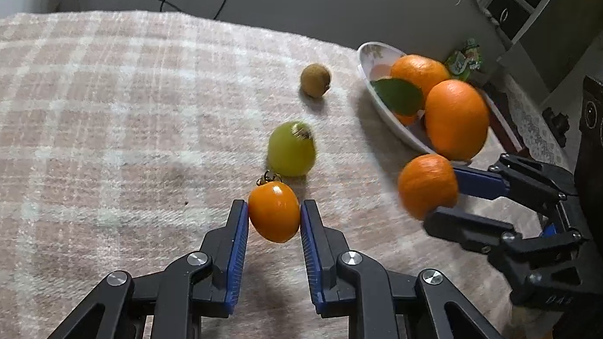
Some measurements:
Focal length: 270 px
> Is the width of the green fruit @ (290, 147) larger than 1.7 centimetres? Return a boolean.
true
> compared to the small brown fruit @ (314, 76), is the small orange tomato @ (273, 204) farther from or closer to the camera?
closer
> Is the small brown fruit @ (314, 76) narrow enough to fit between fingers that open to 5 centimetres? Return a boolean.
true
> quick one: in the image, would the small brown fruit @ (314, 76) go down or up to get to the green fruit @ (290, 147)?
down
